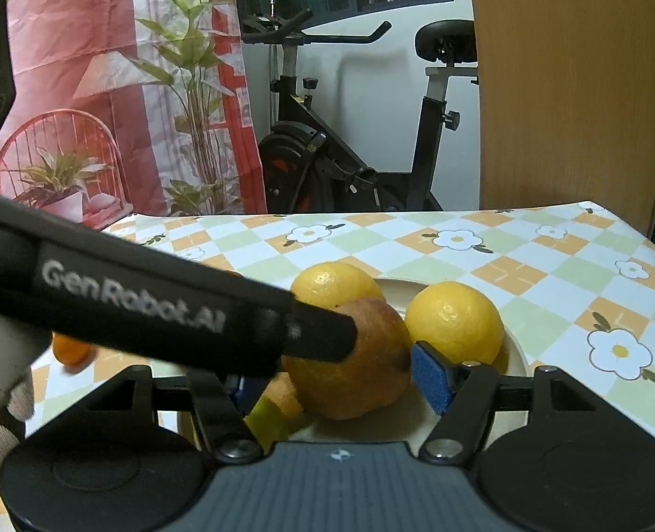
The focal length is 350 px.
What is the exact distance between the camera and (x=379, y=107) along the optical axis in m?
1.26

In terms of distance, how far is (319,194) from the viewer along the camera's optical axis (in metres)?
1.25

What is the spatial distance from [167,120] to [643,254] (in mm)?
1179

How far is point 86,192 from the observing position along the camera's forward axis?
2.691 feet

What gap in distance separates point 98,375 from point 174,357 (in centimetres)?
24.7

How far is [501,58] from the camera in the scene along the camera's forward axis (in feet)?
1.40

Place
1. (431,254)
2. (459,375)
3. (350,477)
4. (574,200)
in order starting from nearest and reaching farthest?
(350,477)
(459,375)
(431,254)
(574,200)

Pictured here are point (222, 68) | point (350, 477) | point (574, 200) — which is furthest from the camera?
point (222, 68)

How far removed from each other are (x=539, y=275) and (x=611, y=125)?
0.31m

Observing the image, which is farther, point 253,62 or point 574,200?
point 253,62

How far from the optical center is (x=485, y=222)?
412 millimetres

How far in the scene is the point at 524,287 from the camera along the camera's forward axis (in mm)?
272

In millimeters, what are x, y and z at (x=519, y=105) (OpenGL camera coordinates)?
(296, 250, -446)

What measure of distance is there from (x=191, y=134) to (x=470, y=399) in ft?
3.81

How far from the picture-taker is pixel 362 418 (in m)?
0.18

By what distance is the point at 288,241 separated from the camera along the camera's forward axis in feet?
1.40

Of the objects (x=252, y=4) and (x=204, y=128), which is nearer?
(x=204, y=128)

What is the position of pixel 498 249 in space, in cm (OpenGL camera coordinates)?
(18.0, 1.7, -34.0)

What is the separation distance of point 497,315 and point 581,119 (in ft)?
1.41

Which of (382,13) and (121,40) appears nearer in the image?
(121,40)

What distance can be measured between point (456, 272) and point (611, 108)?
0.37 m

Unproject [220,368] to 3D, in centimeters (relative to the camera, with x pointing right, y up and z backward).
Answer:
(-2.2, -2.1, -6.8)

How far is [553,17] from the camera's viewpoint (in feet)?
1.10
